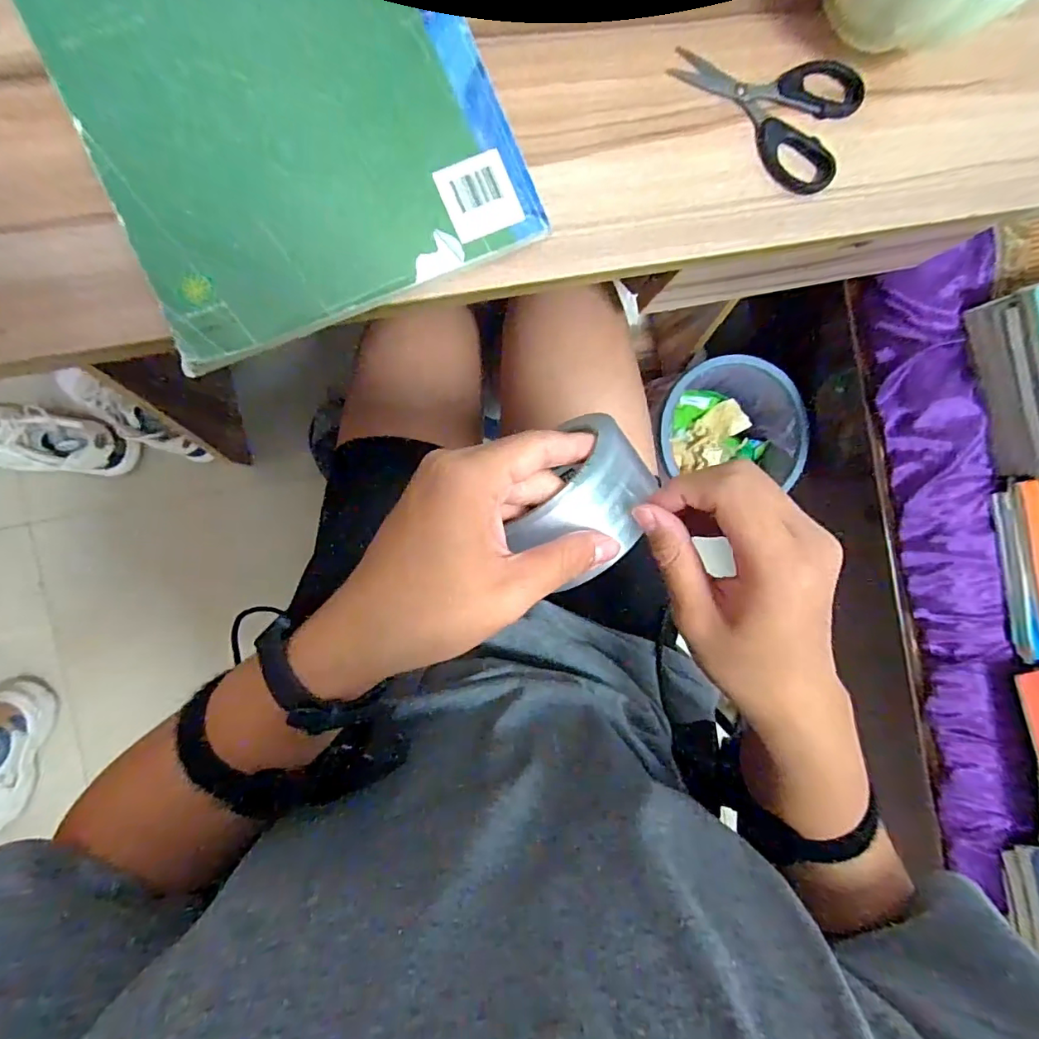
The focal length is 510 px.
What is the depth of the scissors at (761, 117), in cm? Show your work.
Edges: (669, 74), (860, 75)
True size parallel to the image plane ≈ 11.2 cm
Size in the image = √((860 − 669)² + (75 − 74)²) = 191 px
Depth = focal length × true size ÷ size in the image = 510 × 11.2 ÷ 191 = 29.9 cm
